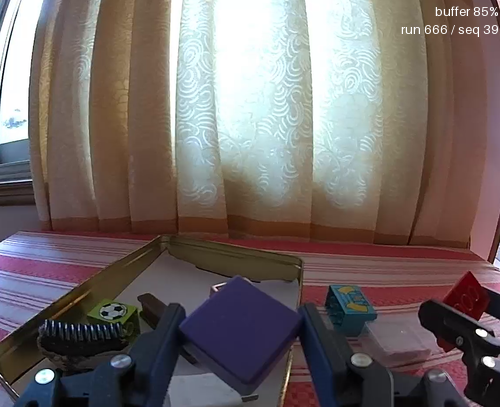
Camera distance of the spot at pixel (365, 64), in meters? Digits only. 0.425
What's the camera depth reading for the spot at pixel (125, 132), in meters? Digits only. 0.432
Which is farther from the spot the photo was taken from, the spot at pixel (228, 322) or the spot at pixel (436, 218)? spot at pixel (436, 218)
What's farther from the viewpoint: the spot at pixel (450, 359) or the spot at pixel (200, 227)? spot at pixel (200, 227)
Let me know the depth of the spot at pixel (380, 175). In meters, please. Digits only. 0.497
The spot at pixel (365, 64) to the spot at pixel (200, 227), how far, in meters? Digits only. 0.442
